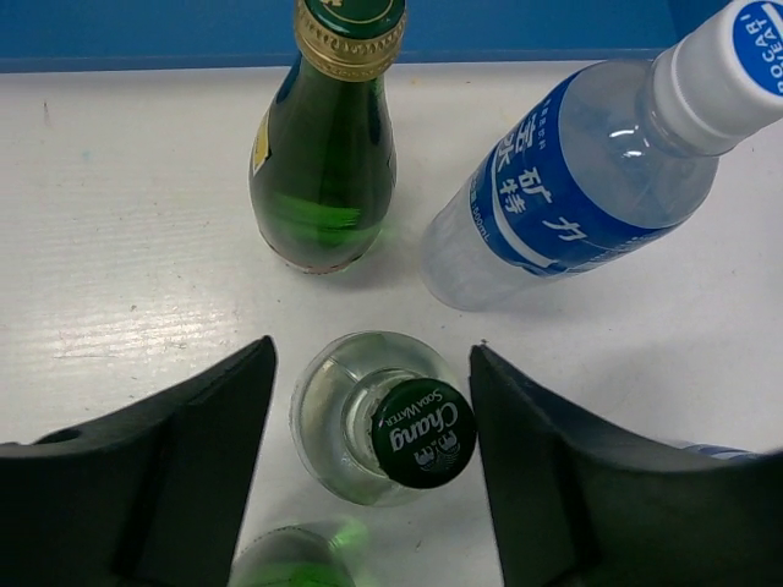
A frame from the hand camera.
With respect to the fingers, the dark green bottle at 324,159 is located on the left.
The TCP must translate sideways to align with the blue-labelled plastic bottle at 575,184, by six centimetres to the right.
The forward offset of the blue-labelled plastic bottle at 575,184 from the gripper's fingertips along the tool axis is four centimetres.
